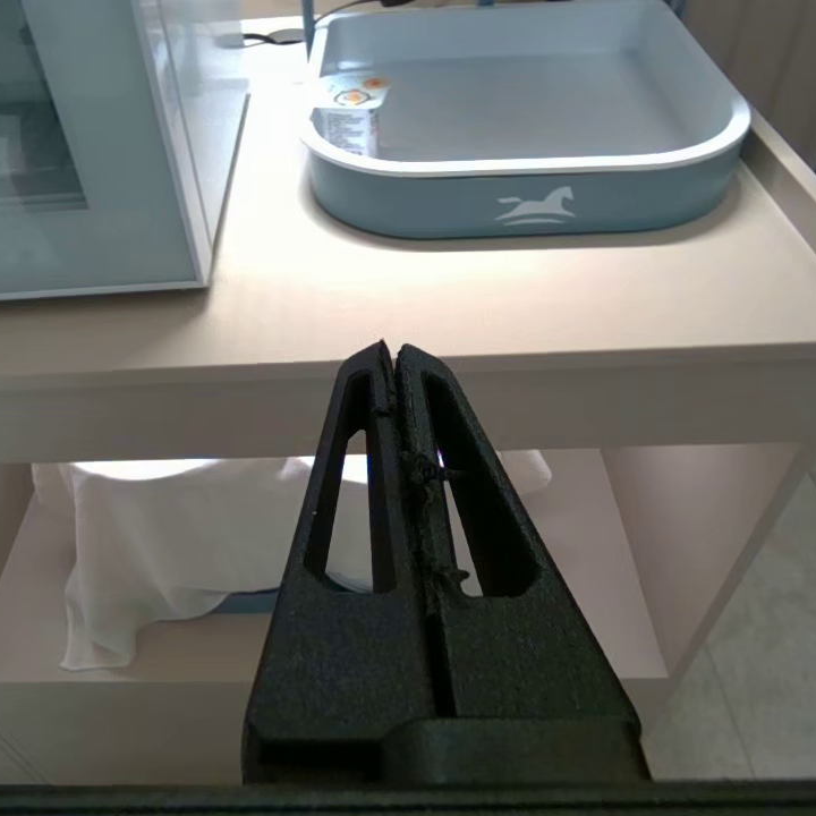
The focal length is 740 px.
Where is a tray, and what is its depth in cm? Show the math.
Position in the image: (524, 183)
Endpoints: (297, 126), (748, 109)
Size in pixels = sqrt((748 - 297)^2 + (126 - 109)^2) = 451 px
Physical size ≈ 34.9 cm
Distance from the camera = focal length * physical size / size in pixels = 740 * 34.9 / 451 = 57.3 cm
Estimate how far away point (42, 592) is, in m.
0.957
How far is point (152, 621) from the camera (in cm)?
90.4
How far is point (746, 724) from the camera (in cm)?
118.1
